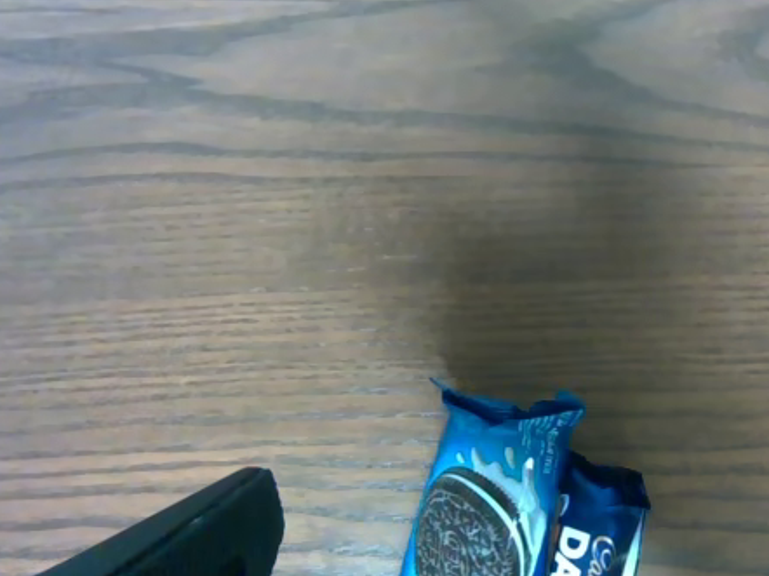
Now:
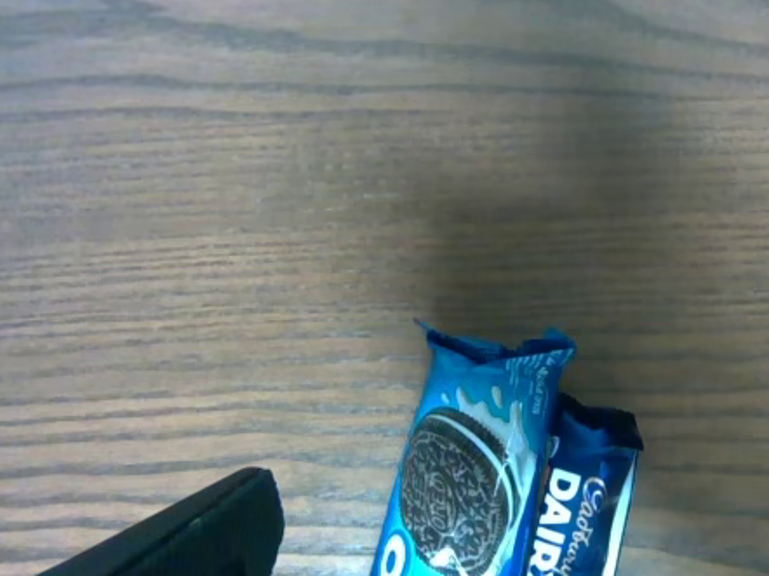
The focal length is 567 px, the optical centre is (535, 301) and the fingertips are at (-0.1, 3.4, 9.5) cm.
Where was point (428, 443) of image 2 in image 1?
[443, 502]
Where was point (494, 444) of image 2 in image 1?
[507, 503]
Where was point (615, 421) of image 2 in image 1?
[623, 481]
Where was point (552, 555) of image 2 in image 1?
out of view
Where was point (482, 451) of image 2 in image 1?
[495, 510]
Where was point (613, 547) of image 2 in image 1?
out of view
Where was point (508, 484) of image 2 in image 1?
[520, 543]
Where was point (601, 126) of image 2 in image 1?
[608, 191]
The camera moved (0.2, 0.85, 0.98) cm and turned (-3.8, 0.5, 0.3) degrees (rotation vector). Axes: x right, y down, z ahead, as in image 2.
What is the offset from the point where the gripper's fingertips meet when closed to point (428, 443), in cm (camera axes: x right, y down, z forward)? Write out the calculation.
Match in image 1: (443, 502)
Lens distortion: small
With the camera's turn undone = (443, 502) rotated by (3.8, -0.5, -0.3) degrees = (441, 461)
Parallax in y = 461 - 443 = 18 px
Pixels from centre = 461 - 301 = 160 px
Depth = (focal length * move down - pixels from centre * move ahead) / parallax = (567 * 0.85 - 160 * 0.98) / 18 = (481.95 - 156.8) / 18 = 325.15 / 18 = 18.1 cm
Right of the camera = (x - centre x) * depth / focal length = (428 - 535) * 18.1 / 567 = -3.4 cm
Down from the camera = (y - centre y) * depth / focal length = (443 - 301) * 18.1 / 567 = 4.5 cm
From the fingertips = (right, down, depth) - fingertips = (-3.4, 4.5, 18.1) - (-0.1, 3.4, 9.5) = (-3.3, 1.1, 8.6) cm
Would closing now pinch that exact spot? no
